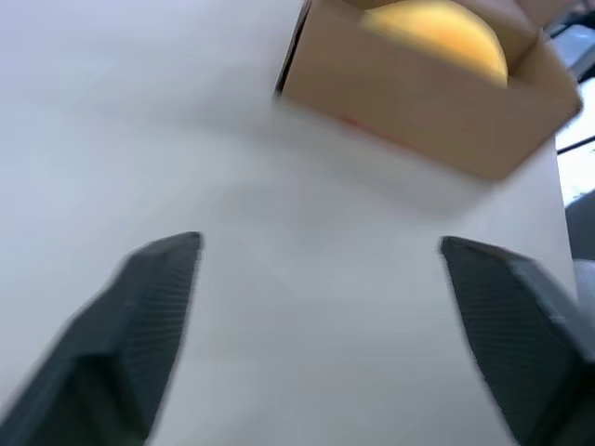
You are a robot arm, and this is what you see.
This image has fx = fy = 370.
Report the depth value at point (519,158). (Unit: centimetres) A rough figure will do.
Depth: 22 cm.
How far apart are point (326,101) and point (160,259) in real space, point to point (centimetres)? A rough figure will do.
That's roughly 17 cm.
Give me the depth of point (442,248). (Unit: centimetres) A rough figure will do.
About 10 cm from the camera.
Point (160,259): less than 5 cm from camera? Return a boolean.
false
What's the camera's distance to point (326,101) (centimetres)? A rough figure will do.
That's 22 cm.
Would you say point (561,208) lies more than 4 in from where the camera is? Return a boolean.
true
